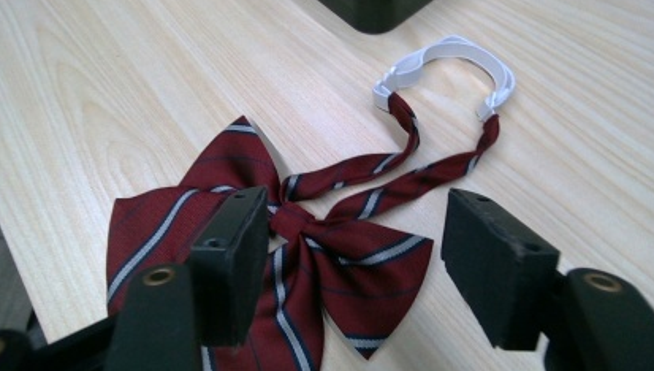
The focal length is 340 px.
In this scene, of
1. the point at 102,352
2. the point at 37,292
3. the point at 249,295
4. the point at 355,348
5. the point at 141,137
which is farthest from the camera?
the point at 141,137

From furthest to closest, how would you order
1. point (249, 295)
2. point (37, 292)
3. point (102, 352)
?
1. point (37, 292)
2. point (249, 295)
3. point (102, 352)

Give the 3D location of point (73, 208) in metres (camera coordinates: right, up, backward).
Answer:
(-0.136, -0.012, -0.180)

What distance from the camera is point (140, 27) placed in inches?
8.99

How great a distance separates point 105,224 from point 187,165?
0.051 m

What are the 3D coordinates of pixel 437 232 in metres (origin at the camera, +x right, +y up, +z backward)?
(0.053, -0.022, -0.166)

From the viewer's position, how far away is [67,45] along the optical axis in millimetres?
227

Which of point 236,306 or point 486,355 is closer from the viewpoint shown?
point 236,306

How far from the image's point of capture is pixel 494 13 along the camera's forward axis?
218 millimetres

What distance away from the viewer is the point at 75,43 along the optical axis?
22.7 centimetres

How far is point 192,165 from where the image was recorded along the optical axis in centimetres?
18.0

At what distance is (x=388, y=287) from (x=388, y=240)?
2.0 cm

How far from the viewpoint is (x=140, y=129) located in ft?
0.646

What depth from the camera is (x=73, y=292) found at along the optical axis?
163 millimetres

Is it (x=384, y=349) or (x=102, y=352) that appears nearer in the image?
(x=102, y=352)

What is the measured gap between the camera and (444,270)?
0.519ft

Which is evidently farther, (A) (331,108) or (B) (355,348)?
(A) (331,108)

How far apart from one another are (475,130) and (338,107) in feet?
0.250

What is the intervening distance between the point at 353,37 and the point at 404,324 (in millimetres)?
168

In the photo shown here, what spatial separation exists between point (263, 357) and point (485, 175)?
136 millimetres

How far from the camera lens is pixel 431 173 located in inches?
6.67

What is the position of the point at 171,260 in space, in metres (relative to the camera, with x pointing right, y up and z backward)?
(-0.071, -0.035, -0.156)

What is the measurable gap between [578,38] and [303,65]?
0.166m
